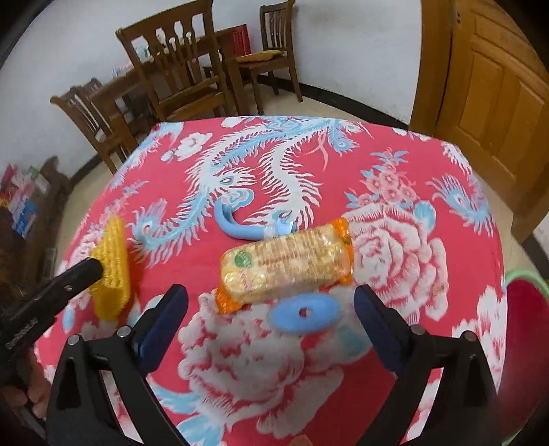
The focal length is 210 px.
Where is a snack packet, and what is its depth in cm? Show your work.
Position in the image: (287, 262)
Edges: (219, 282), (353, 248)
Size in pixels = sqrt((353 - 219)**2 + (282 - 248)**2) = 138 px
True size ~ 9.9 cm
Depth = focal length * true size / size in pixels = 210 * 9.9 / 138 = 15.1 cm
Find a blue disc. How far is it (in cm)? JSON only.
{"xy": [305, 314], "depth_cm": 13.7}
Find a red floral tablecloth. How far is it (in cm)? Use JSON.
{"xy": [240, 360], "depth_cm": 12.4}
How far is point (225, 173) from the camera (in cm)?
23.7
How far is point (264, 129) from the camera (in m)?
0.283
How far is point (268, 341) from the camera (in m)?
0.130
